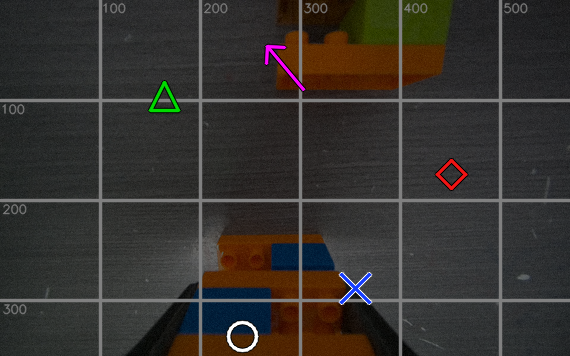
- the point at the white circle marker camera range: 2.5 inches
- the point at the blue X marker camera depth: 3.5 inches
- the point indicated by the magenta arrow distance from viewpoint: 4.0 inches
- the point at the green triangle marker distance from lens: 4.2 inches
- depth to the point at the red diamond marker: 4.6 inches
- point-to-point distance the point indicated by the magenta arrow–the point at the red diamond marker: 4.9 inches
